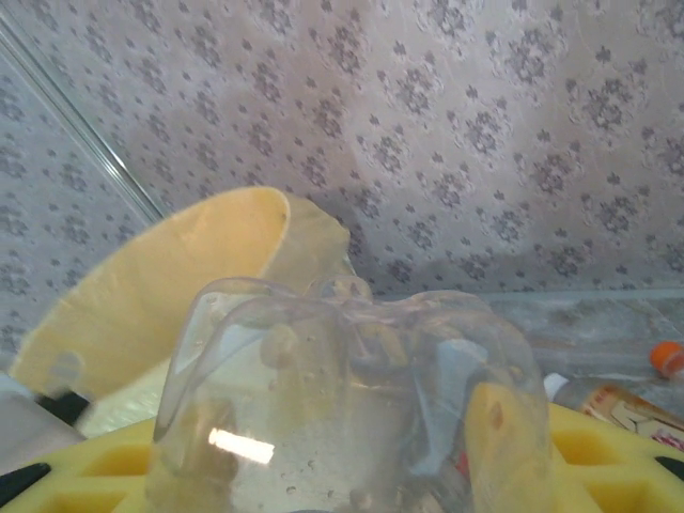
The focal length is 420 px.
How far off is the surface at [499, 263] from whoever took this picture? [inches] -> 22.2 in.
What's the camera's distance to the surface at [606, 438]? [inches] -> 2.6 in.
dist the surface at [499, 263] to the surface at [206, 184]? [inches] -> 18.6 in.
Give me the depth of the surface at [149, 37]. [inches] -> 21.1 in.
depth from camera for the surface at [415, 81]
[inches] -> 17.4 in.
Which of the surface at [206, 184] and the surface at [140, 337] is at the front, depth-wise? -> The surface at [140, 337].
